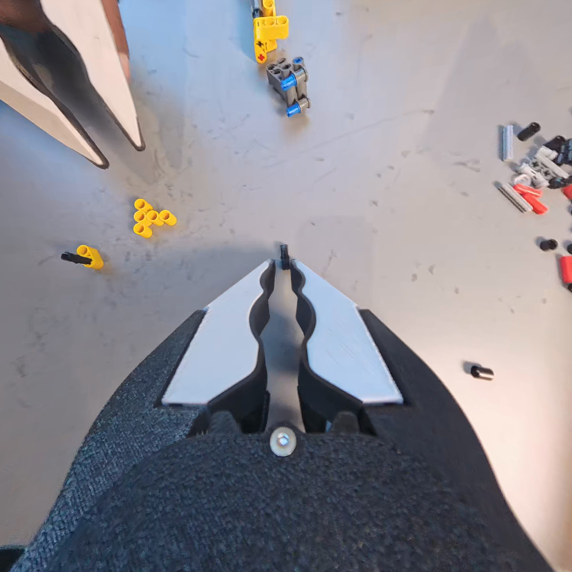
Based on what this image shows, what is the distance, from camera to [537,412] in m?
0.142

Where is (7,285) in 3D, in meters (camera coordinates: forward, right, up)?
(0.157, -0.182, 0.000)

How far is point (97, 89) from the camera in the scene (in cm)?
11.0

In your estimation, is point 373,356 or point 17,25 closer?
point 373,356

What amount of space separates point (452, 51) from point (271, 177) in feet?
0.513

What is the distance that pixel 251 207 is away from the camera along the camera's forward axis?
16.0 centimetres

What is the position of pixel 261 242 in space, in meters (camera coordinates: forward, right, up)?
(0.157, -0.016, 0.028)

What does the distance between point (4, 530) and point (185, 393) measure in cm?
19.3

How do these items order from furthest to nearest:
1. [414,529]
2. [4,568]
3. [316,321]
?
[4,568] → [316,321] → [414,529]

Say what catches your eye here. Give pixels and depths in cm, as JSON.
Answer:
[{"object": "loose black pin", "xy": [481, 373], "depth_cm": 13.9}, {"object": "short black pin", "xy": [283, 253], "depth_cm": 15.2}, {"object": "yellow assembly", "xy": [269, 34], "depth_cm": 16.0}]

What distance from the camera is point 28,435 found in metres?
0.146

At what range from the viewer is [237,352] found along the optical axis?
7.7cm

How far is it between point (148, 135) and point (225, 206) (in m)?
0.076

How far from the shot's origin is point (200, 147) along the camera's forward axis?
16.5 centimetres

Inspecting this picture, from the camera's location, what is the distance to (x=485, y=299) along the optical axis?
0.492 feet

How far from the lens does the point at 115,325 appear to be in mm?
153

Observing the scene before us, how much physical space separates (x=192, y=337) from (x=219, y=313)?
1.4 centimetres

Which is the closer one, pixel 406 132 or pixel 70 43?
pixel 70 43
